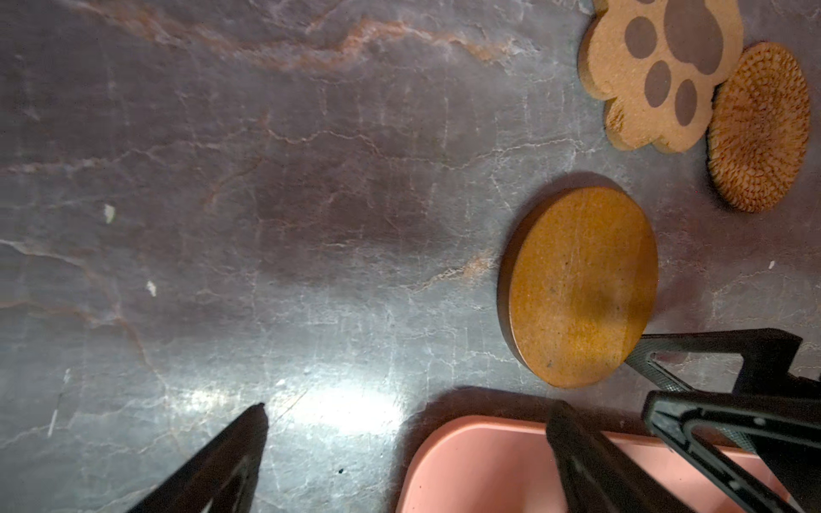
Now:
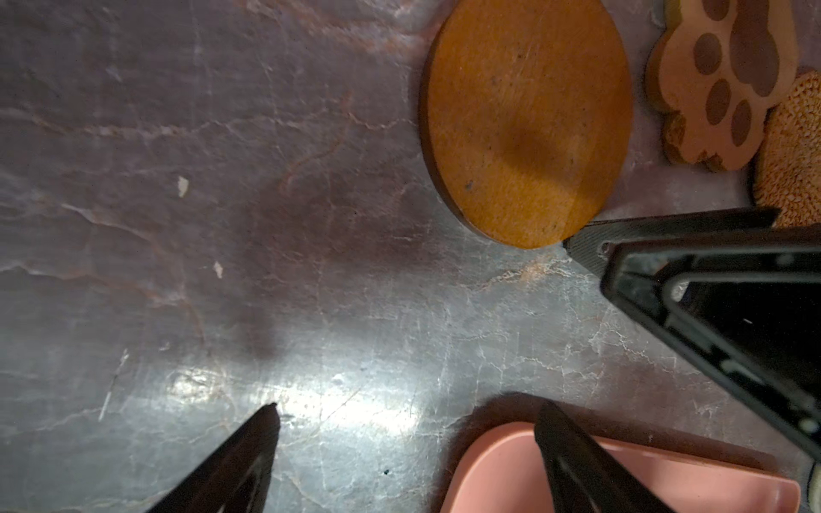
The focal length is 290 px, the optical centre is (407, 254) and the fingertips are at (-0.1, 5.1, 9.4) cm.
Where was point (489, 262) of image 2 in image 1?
[428, 261]
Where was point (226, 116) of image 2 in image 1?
[145, 144]
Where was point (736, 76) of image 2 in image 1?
[675, 54]
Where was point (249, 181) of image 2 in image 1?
[174, 203]
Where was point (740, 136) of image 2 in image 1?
[686, 116]
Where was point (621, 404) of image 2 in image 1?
[586, 391]
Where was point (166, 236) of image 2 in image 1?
[98, 261]
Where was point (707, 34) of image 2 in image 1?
[638, 18]
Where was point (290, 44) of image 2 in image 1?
[203, 71]
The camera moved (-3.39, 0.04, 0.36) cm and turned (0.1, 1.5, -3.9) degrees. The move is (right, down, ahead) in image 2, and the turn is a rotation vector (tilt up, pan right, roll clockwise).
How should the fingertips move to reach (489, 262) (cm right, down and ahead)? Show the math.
Match in image 1: (428, 261)
Lens distortion: small
Corrected for the turn = (428, 261) rotated by (-0.1, -1.5, 3.9) degrees = (420, 263)
Parallax in x = 420 − 489 = -69 px
Pixels from centre = 420 − 407 = 13 px
Depth = (focal length × move right − pixels from centre × move ahead) / parallax = (290 × (-3.39) − 13 × 0.36) / (-69) = (-983.1 − 4.68) / (-69) = -987.78 / (-69) = 14.3 cm
Right of the camera = (x − centre x) × depth / focal length = (489 − 407) × 14.3 / 290 = 4.0 cm
Down from the camera = (y − centre y) × depth / focal length = (262 − 254) × 14.3 / 290 = 0.4 cm
Offset = (right, down, depth) − fingertips = (4.0, 0.4, 14.3) − (-0.1, 5.1, 9.4) = (4.1, -4.7, 4.9) cm
Between the fingers? no
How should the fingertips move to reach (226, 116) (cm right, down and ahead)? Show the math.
Match in image 1: (145, 144)
Lens distortion: small
Corrected for the turn = (145, 144) rotated by (-0.1, -1.5, 3.9) degrees = (139, 124)
Parallax in x = 139 − 226 = -87 px
Pixels from centre = 139 − 407 = -268 px
Depth = (focal length × move right − pixels from centre × move ahead) / parallax = (290 × (-3.39) − (-268) × 0.36) / (-87) = (-983.1 − (-96.48)) / (-87) = -886.62 / (-87) = 10.2 cm
Right of the camera ≈ -6.4 cm
Down from the camera ≈ -4.5 cm
Offset = (right, down, depth) − fingertips = (-6.4, -4.5, 10.2) − (-0.1, 5.1, 9.4) = (-6.3, -9.6, 0.8) cm
Between the fingers? no
